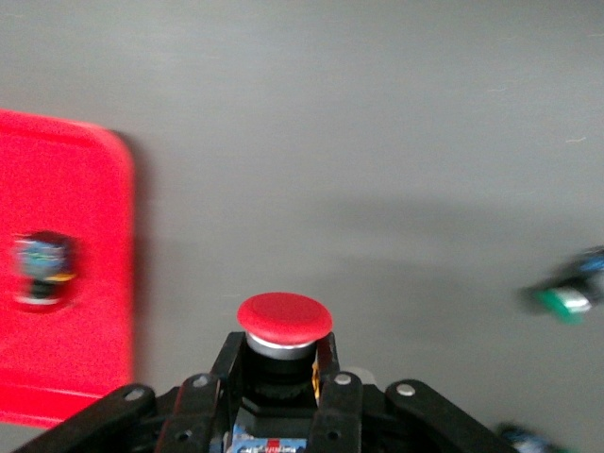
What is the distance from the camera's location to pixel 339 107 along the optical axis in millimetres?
315

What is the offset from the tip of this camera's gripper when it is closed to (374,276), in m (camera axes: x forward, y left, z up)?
(0.198, -0.079, 0.016)

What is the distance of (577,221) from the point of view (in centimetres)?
33.6

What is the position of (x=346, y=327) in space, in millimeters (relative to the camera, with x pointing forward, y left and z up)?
(381, -44, -101)

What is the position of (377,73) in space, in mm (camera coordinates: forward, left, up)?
(305, -60, 132)

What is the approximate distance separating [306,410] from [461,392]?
1.086 ft

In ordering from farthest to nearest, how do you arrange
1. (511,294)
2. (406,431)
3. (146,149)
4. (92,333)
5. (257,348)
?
1. (92,333)
2. (511,294)
3. (146,149)
4. (257,348)
5. (406,431)

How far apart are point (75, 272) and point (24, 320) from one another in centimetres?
9.6

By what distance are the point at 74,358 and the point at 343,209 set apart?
34.1cm

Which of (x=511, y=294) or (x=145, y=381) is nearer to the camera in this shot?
(x=511, y=294)

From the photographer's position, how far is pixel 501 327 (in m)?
0.373

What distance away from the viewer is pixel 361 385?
0.117 metres

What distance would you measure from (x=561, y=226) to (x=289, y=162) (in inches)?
10.21

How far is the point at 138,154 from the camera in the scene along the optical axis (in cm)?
33.3

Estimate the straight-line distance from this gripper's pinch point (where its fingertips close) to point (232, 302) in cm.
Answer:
22.2

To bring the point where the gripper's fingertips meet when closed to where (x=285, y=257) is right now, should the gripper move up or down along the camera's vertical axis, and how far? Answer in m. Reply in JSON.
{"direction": "up", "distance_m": 0.036}

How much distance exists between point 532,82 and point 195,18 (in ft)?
0.933

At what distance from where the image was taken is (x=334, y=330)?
0.382 metres

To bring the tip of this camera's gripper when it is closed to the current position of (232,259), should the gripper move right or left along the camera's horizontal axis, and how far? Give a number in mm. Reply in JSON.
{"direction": "left", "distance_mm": 61}

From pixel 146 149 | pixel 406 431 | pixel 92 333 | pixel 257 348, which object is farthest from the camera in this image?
pixel 92 333

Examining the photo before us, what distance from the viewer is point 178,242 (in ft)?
1.173

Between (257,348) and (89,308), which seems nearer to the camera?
(257,348)

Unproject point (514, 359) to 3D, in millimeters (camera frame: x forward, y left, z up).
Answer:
(384, -222, -136)

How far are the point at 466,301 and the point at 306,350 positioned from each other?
277mm

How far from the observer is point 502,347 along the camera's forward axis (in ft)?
1.247

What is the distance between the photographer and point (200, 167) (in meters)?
0.334

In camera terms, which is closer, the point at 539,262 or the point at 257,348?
the point at 257,348
